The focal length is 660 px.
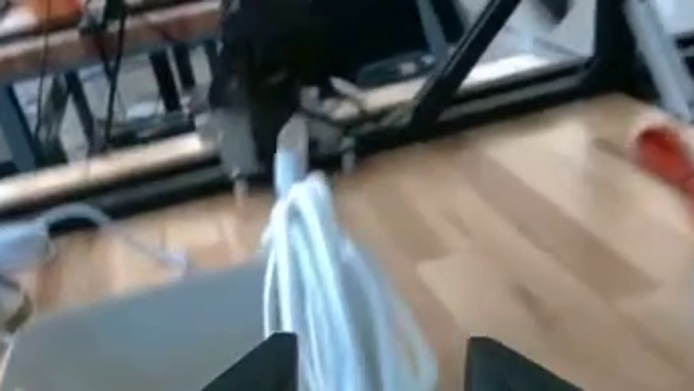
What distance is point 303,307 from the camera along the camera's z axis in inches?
10.10

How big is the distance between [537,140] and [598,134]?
2.21 inches

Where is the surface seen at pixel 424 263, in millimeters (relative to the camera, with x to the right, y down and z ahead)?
(57, 51, 486)

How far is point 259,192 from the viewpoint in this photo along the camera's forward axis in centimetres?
63.4

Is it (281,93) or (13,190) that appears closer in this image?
(281,93)

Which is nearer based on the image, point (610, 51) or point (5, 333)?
point (5, 333)

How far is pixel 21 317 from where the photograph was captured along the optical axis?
19.14 inches

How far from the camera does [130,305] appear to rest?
1.184 feet

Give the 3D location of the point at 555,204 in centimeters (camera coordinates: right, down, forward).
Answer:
(16.8, 0.8, 53.5)

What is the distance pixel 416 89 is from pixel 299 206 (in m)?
0.496

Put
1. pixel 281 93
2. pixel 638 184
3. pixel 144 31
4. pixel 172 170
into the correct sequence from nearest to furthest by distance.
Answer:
1. pixel 638 184
2. pixel 281 93
3. pixel 172 170
4. pixel 144 31

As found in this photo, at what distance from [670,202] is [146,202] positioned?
0.457m

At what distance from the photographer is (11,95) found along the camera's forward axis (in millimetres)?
1524

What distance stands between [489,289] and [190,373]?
20.7 centimetres

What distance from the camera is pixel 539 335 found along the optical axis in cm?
39.6

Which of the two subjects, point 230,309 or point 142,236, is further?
point 142,236

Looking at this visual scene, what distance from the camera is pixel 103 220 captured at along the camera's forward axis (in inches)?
24.08

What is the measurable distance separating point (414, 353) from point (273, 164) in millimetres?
380

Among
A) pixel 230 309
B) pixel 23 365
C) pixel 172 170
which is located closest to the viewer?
pixel 23 365

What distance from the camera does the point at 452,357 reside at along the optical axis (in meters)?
0.390

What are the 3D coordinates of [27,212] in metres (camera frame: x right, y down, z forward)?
(-0.320, 0.017, 0.646)

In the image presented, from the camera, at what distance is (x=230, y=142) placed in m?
0.632

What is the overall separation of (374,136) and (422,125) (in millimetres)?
53
